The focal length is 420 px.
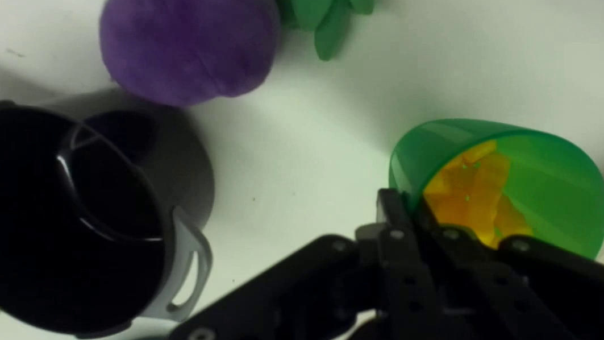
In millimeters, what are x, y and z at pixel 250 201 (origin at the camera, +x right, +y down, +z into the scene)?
(-34, 21, 277)

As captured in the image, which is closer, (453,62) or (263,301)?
(263,301)

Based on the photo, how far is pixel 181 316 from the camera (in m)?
0.212

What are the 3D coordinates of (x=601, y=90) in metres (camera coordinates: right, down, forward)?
(0.169, -0.045, 0.228)

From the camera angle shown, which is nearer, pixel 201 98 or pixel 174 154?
pixel 201 98

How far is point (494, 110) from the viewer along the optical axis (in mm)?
238

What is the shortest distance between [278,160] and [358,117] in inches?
2.26

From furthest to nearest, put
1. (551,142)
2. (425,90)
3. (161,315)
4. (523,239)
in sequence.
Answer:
1. (425,90)
2. (161,315)
3. (551,142)
4. (523,239)

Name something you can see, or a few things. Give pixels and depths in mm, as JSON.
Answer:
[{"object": "fries", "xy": [479, 193], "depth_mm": 203}, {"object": "black pot", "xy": [192, 159], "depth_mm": 243}, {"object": "purple plush", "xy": [190, 34], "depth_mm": 181}]

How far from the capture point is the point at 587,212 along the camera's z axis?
16.1 centimetres

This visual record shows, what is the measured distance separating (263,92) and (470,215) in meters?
0.134

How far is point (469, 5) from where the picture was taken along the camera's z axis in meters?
0.219

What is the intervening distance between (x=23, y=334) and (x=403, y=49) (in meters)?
0.353

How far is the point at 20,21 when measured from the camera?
245 mm

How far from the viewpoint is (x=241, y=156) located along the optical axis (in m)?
0.265

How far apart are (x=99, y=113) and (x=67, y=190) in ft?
0.338

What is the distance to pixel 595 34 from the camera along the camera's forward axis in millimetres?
218

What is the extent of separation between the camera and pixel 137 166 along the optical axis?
18.1cm
